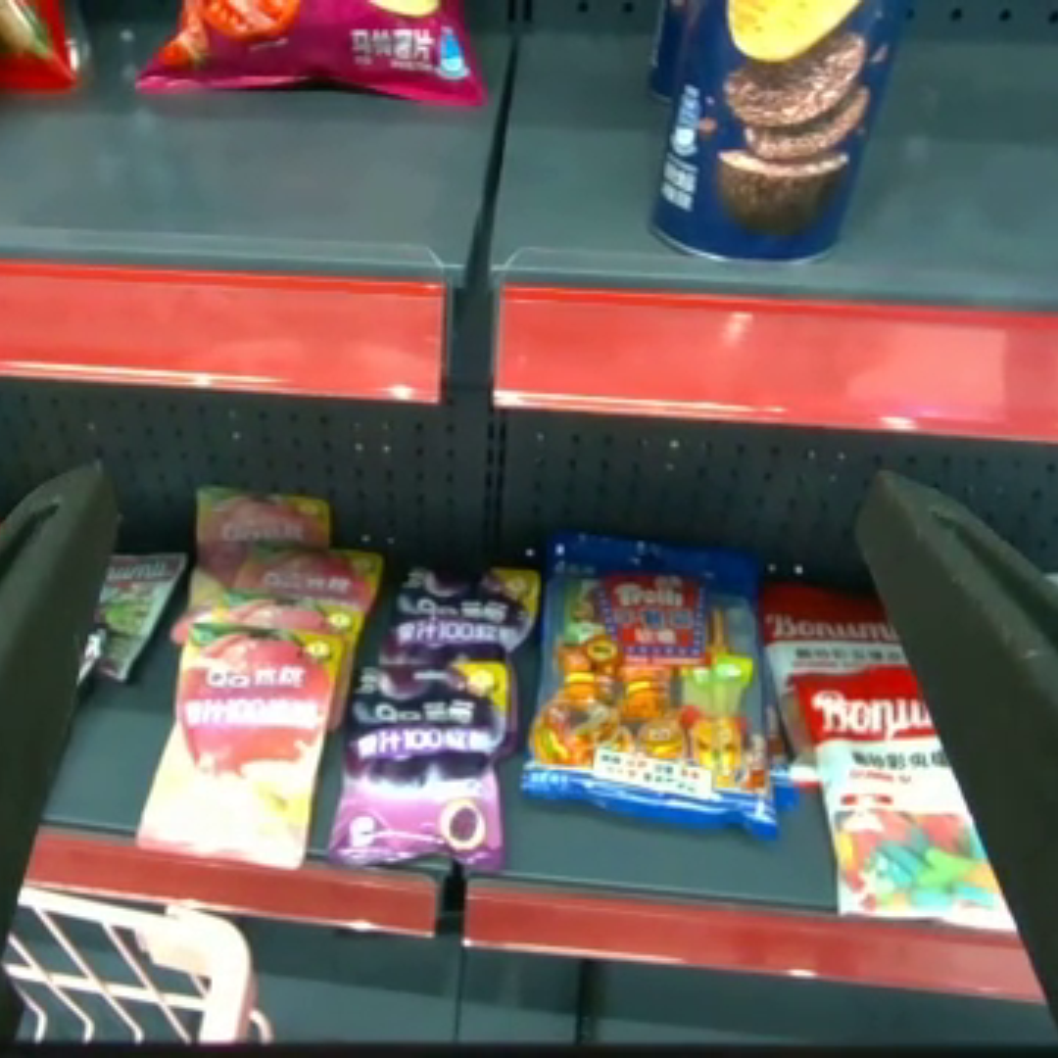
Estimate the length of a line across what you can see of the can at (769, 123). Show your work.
True size ~ 6.1 cm
Opposite edges: (675, 106), (866, 141)
Size in pixels = sqrt((866 - 675)**2 + (141 - 106)**2) = 194 px
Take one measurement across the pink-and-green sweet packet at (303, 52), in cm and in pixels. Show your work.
True size ~ 15.1 cm
Opposite edges: (157, 52), (471, 52)
Size in pixels = 471 - 157 = 314 px
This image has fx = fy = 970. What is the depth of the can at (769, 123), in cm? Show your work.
Distance = focal length * true size / size in pixels = 970 * 6.1 / 194 = 30.5 cm
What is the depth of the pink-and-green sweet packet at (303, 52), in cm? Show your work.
Distance = focal length * true size / size in pixels = 970 * 15.1 / 314 = 46.6 cm
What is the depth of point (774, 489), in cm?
72.6
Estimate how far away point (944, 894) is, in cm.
57.8
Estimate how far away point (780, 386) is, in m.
0.318
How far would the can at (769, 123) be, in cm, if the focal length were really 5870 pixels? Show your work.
Distance = focal length * true size / size in pixels = 5870 * 6.1 / 194 = 184.6 cm
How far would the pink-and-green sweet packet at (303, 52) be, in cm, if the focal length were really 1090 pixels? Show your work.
Distance = focal length * true size / size in pixels = 1090 * 15.1 / 314 = 52.4 cm
